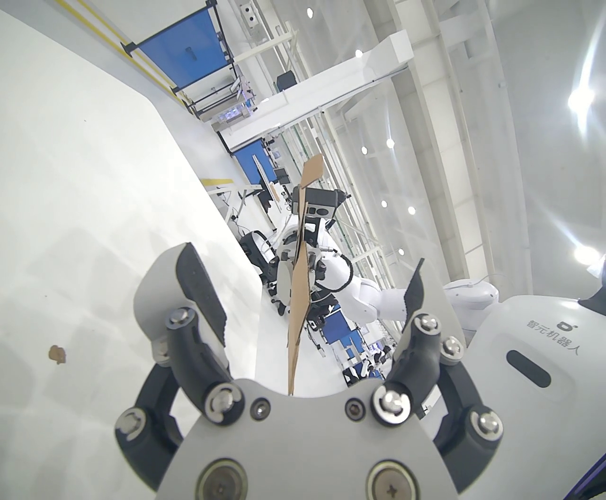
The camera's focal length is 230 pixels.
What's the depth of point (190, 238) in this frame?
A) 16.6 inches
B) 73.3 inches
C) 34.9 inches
A)
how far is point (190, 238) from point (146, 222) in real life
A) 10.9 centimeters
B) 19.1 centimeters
A)
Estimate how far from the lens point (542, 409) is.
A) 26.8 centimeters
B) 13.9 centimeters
A)
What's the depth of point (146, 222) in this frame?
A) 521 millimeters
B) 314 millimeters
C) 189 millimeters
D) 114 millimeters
B)
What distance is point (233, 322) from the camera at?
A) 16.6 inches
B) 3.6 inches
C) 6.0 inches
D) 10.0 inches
A)
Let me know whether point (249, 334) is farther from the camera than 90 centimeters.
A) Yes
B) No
B)
